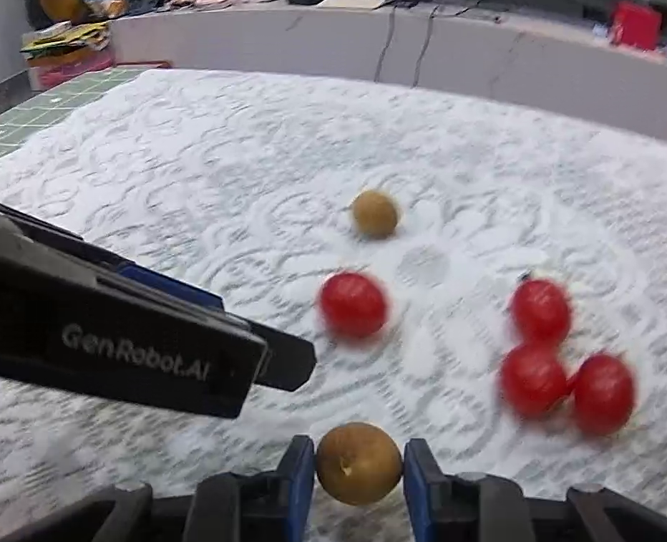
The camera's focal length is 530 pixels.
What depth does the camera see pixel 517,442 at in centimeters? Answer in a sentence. The depth is 19.3 centimetres.
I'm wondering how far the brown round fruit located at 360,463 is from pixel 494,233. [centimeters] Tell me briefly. About 20.9 centimetres, straight-line.
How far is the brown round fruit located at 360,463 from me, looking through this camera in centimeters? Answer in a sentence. It's 13.7 centimetres away.
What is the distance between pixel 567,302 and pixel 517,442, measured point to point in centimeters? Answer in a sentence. My estimate is 7.1 centimetres.
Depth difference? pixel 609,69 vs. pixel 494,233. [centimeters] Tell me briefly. Roughly 96.2 centimetres farther from the camera.
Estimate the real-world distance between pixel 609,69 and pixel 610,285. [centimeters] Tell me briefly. Estimated: 130.5 centimetres.
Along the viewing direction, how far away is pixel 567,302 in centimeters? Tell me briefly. About 22.6 centimetres from the camera.
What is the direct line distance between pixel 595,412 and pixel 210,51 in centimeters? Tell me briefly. Best guess: 188.1 centimetres.
